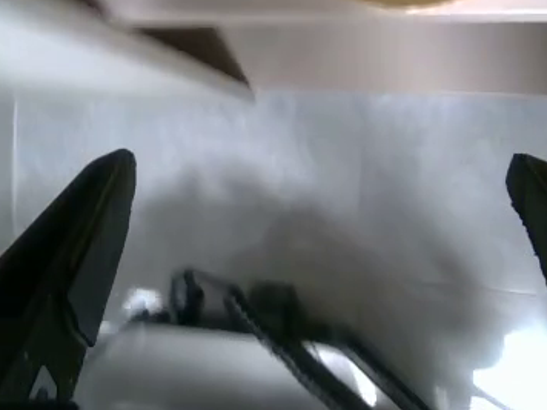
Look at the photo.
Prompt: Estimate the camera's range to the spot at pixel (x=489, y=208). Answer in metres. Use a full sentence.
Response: In camera coordinates, the spot at pixel (x=489, y=208) has a depth of 0.694 m.

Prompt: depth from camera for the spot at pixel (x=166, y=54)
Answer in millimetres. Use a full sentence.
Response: The distance between the lens and the spot at pixel (x=166, y=54) is 423 mm.

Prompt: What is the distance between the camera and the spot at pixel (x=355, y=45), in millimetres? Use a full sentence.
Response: The depth of the spot at pixel (x=355, y=45) is 593 mm.

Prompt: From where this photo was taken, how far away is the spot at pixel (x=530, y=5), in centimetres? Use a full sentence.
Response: From the lens, the spot at pixel (x=530, y=5) is about 27.2 cm away.

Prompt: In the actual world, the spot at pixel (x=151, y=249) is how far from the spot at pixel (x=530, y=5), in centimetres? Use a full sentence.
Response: The straight-line distance between the spot at pixel (x=151, y=249) and the spot at pixel (x=530, y=5) is 66.6 cm.

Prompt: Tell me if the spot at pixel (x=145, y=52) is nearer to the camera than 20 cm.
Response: no

